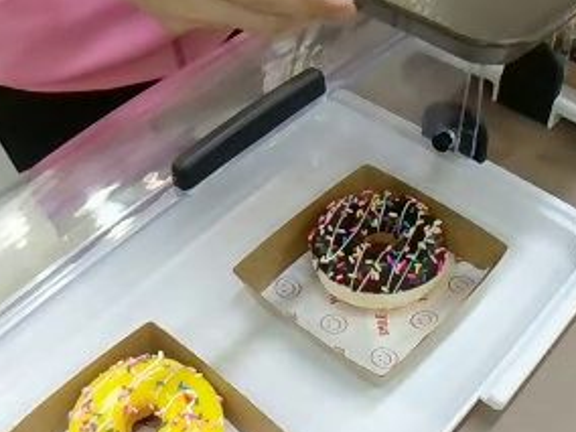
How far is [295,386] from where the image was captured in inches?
18.00

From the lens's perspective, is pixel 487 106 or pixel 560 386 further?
pixel 487 106

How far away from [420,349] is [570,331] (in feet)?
0.369

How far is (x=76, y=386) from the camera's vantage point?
1.426 feet

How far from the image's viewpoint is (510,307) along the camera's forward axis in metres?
0.490

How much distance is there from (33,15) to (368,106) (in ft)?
1.000

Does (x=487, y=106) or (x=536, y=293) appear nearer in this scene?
(x=536, y=293)

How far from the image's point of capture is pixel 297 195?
0.573m

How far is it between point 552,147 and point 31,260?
0.464 meters

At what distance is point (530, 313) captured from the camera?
1.588ft

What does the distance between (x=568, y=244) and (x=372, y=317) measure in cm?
16.1

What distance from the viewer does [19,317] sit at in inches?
11.59

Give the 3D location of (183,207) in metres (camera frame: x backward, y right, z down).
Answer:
(-0.569, -0.081, -0.007)

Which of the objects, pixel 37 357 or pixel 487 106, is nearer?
pixel 37 357

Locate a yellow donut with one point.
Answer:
[149, 426]

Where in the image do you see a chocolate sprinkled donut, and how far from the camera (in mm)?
(380, 244), 486 mm

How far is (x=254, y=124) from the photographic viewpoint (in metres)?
0.337

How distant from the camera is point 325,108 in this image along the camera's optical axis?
636 millimetres

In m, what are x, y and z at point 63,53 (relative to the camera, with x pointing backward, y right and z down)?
(-0.652, -0.207, -0.154)
